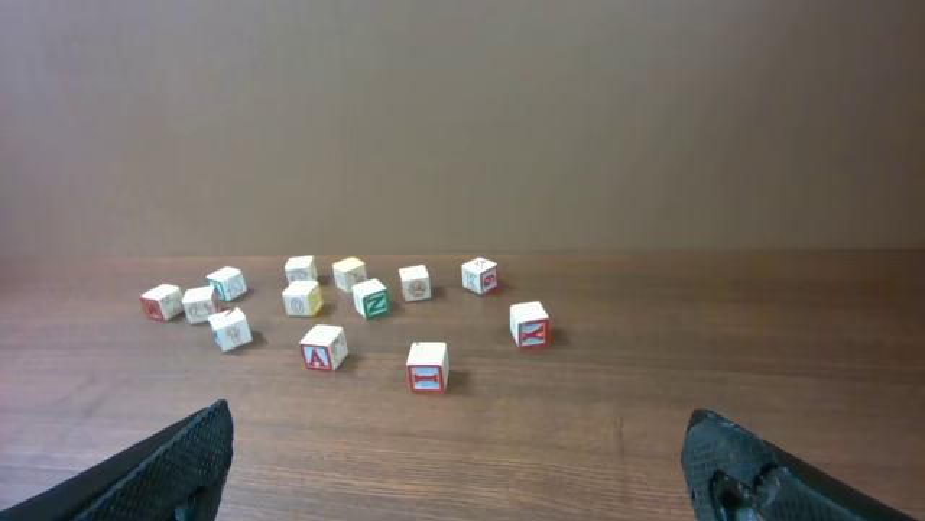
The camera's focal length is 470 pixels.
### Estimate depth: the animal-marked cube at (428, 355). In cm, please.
38.4

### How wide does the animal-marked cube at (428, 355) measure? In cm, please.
3.4

